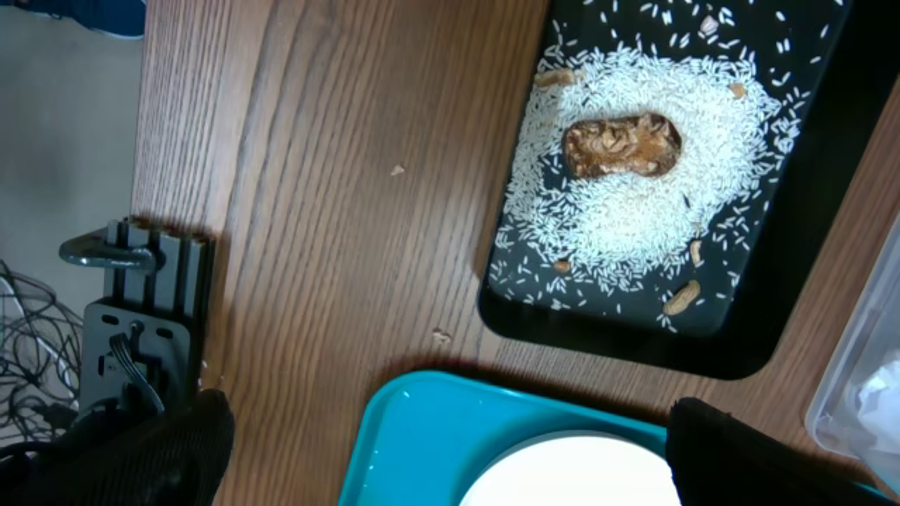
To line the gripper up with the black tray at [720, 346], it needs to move 18 centimeters to the right.
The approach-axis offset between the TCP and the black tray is 18 centimeters.
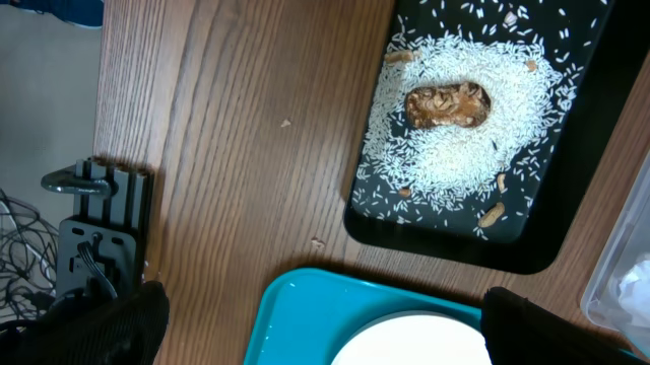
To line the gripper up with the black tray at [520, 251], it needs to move 18 centimeters to the right.
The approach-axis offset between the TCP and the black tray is 18 centimeters.
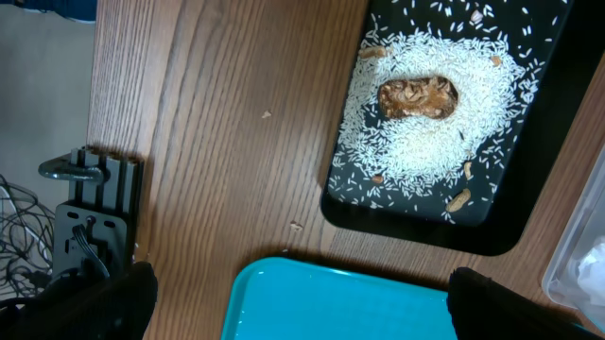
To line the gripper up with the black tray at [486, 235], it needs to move 18 centimeters to the right.
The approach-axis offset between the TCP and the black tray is 18 centimeters.
